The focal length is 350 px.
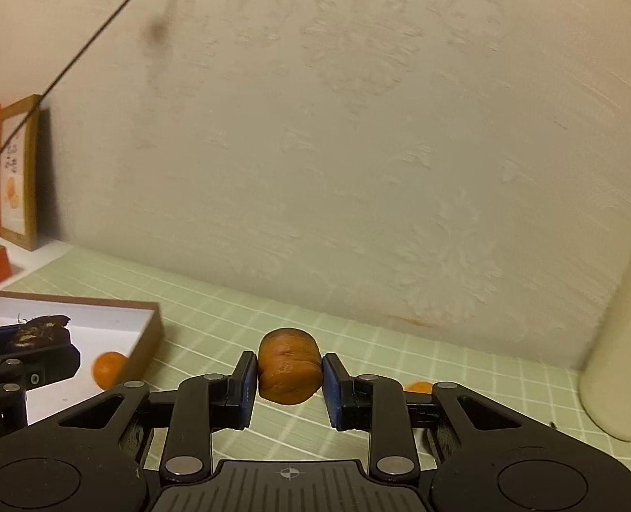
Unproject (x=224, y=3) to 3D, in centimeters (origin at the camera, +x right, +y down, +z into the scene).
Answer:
(-11.6, -34.9, 39.3)

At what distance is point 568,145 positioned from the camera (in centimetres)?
31.5

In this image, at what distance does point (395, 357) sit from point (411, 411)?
32.2cm

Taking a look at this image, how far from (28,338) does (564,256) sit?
1.635 ft

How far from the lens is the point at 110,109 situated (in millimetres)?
520

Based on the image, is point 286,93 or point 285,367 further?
point 286,93

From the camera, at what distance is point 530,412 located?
30.8 cm

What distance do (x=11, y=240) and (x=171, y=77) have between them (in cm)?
61.5

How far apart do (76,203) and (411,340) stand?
0.689 meters

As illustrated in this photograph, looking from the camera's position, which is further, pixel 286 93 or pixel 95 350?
pixel 286 93

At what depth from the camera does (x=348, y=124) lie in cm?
40.5

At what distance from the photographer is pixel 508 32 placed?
29.8cm

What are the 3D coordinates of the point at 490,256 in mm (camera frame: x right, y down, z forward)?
(208, -2, 393)

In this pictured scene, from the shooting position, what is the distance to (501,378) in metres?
0.359

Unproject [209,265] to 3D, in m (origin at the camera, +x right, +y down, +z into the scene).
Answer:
(-0.166, 0.014, 0.551)

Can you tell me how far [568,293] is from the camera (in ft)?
1.196

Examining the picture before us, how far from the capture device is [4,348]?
0.143 m

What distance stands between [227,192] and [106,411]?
447 millimetres

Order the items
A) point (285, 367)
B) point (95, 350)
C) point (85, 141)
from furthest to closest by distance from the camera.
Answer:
point (85, 141), point (95, 350), point (285, 367)

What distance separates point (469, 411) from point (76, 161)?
30.17 inches

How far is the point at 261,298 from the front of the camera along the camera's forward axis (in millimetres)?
494

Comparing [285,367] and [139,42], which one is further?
[139,42]

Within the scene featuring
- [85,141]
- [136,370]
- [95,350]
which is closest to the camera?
[136,370]
